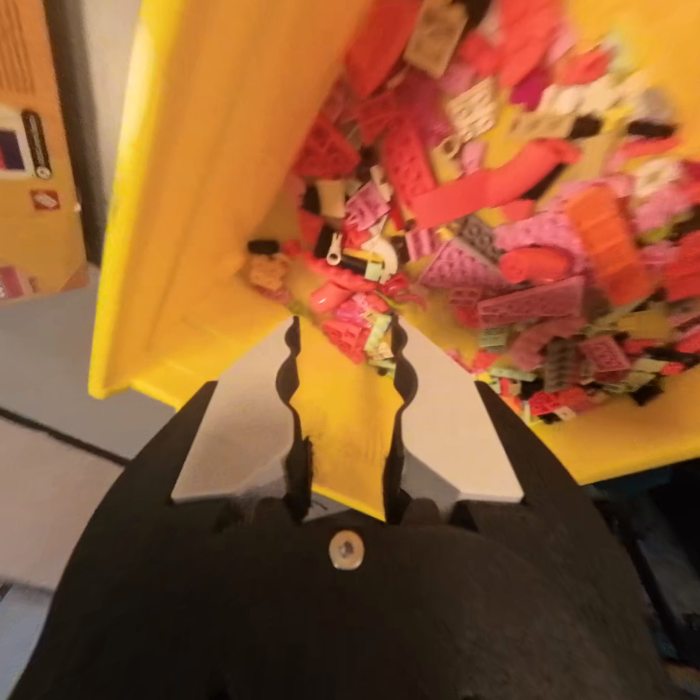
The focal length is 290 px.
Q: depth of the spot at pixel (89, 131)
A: 146 millimeters
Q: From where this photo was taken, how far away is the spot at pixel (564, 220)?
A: 137 millimeters
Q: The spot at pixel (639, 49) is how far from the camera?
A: 101 millimeters
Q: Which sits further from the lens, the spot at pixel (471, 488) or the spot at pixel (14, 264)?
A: the spot at pixel (14, 264)
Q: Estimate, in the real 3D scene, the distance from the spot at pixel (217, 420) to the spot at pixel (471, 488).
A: 65 millimeters
